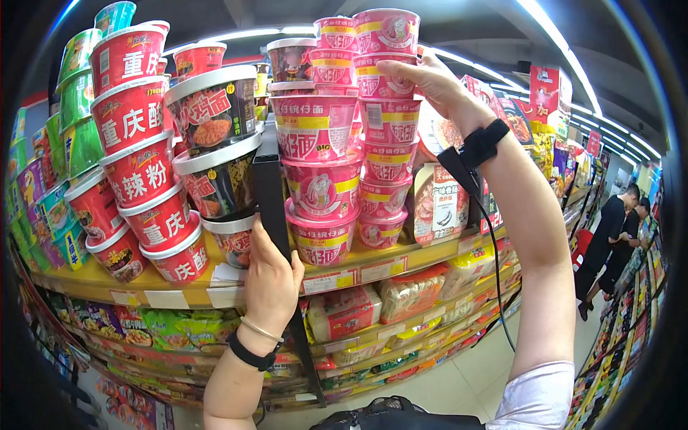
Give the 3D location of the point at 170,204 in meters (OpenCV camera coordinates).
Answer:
(-0.239, -0.002, 0.240)

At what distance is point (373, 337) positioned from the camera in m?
0.514

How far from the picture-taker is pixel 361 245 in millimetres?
391

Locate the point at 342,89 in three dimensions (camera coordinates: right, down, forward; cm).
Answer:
(0.2, -20.3, 34.4)

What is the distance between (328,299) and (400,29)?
0.542 metres

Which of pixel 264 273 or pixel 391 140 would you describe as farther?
pixel 391 140

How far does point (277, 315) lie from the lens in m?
0.247

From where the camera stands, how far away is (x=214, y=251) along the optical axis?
35.0cm

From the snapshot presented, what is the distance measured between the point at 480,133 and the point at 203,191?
0.342m

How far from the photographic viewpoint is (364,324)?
49.4 cm

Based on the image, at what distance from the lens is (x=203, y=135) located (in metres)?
0.223

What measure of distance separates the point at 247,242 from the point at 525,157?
1.232 feet

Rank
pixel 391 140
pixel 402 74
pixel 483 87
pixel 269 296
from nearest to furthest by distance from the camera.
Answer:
pixel 402 74 → pixel 269 296 → pixel 391 140 → pixel 483 87

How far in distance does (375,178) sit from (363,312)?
1.062 feet

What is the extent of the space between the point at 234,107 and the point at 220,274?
0.846 ft

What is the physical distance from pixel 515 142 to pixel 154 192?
44.5cm

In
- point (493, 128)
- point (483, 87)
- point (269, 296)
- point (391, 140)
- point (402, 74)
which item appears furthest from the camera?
point (483, 87)

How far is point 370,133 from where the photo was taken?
0.991 feet

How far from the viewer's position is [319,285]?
1.139 feet

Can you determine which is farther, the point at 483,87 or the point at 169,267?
the point at 483,87

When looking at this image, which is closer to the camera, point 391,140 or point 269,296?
point 269,296

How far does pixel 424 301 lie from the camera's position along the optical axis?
520 millimetres

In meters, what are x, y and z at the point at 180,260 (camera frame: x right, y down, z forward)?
(-0.244, 0.082, 0.262)
